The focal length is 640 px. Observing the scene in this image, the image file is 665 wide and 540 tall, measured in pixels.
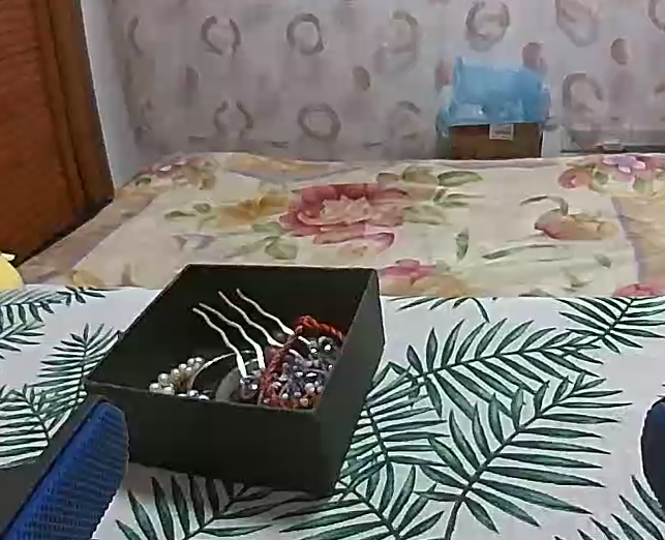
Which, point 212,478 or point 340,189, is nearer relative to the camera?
point 212,478

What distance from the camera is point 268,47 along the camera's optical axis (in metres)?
2.160

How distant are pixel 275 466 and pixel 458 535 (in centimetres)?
9.1

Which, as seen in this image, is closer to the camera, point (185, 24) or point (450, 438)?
point (450, 438)

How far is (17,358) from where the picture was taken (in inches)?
17.10

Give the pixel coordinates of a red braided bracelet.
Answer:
(313, 327)

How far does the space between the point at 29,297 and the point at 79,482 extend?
479mm

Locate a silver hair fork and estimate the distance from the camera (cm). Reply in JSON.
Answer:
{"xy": [239, 323], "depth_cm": 38.6}

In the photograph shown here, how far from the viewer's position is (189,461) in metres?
0.312

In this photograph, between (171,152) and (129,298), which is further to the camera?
(171,152)

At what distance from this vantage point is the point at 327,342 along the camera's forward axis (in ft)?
1.176

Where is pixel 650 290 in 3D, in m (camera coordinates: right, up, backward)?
(0.487, -0.037, -0.899)

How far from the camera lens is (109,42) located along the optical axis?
2253 mm

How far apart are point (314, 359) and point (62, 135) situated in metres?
1.269

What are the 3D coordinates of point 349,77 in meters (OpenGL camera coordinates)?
(0.053, 0.671, -2.158)

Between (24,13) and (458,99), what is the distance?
1.416m

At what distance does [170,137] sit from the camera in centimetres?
239.4

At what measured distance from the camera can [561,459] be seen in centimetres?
29.1

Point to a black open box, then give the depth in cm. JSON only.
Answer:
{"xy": [244, 440], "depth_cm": 29.0}

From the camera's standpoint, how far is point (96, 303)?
0.489 m
